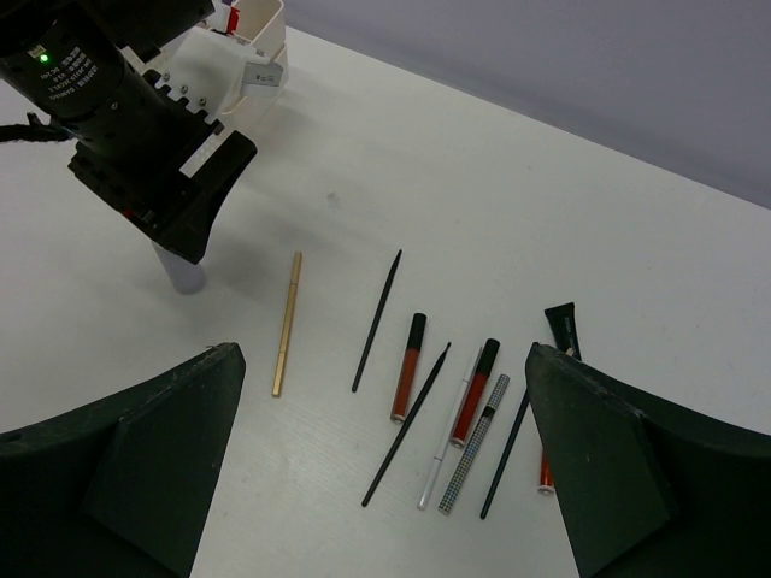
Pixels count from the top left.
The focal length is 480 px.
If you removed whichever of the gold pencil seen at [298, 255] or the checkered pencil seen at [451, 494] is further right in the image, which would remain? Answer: the gold pencil
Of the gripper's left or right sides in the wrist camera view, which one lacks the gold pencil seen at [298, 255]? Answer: right
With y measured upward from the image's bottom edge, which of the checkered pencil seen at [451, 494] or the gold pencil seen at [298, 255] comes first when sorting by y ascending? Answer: the checkered pencil
